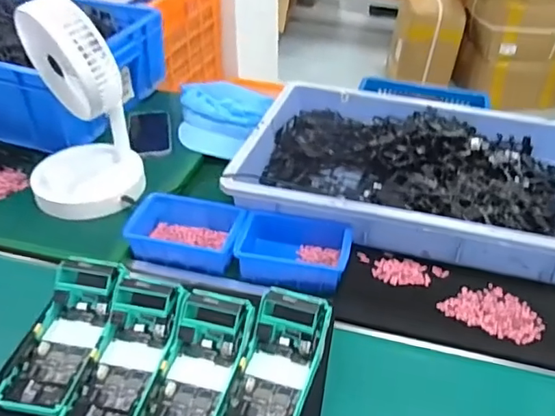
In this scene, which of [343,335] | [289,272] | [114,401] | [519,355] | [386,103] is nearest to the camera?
[114,401]

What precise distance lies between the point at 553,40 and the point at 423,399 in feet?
7.281

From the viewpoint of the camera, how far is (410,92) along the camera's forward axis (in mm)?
2020

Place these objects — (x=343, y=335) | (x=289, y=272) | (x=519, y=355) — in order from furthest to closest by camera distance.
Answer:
(x=343, y=335) > (x=289, y=272) > (x=519, y=355)

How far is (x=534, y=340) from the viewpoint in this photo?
646mm

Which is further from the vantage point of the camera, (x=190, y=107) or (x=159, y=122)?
(x=159, y=122)

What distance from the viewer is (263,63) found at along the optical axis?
238.4 centimetres

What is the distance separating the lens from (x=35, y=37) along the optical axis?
0.726 meters

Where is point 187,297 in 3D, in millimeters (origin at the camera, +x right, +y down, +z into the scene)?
(-100, 100, 613)

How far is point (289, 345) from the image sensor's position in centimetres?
60.2

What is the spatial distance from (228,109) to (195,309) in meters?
0.478

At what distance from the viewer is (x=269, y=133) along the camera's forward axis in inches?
36.55

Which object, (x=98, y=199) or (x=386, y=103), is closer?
(x=98, y=199)

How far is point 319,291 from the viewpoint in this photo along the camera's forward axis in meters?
0.716

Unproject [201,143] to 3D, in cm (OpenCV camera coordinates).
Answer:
(-13.3, -11.5, 96.6)

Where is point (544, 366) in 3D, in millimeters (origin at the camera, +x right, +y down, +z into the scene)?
(320, 190, 631)

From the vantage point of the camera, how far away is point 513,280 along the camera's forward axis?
0.725 metres

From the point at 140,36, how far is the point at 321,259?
56.4 centimetres

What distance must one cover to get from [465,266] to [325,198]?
21.8 centimetres

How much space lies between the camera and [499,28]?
2392 mm

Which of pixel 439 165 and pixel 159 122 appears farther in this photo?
pixel 159 122

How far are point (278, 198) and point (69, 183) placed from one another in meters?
0.329

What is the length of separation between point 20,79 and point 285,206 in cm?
46.5
